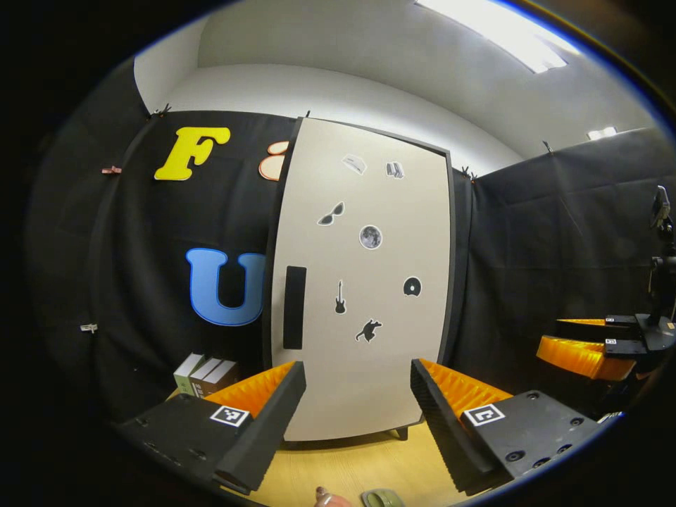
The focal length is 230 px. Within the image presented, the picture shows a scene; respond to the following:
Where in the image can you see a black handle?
(294,307)

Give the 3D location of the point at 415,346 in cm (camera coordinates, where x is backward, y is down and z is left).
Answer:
(-42.5, 22.9, -16.2)

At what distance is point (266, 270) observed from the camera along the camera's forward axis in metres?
0.396

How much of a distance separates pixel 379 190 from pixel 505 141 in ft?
7.778

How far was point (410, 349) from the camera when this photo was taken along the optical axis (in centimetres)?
42.3

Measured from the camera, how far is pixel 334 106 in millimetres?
1026

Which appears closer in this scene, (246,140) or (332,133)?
(332,133)

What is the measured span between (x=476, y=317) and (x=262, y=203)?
4.159 feet

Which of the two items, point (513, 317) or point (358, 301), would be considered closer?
point (358, 301)

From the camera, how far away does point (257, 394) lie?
0.094m

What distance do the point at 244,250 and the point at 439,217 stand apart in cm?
67.3

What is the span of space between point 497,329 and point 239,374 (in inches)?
46.15

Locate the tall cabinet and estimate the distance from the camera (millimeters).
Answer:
(362,282), 417 millimeters

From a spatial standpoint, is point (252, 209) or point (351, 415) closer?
point (351, 415)

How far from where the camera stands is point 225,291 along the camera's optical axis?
2.463 ft

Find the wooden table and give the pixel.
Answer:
(358, 465)

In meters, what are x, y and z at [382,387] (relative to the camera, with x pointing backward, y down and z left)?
(-0.406, 0.335, -0.091)

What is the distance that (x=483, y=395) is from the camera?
0.074 m

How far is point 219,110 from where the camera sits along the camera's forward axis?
2.561 feet

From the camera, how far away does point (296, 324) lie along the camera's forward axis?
387 millimetres
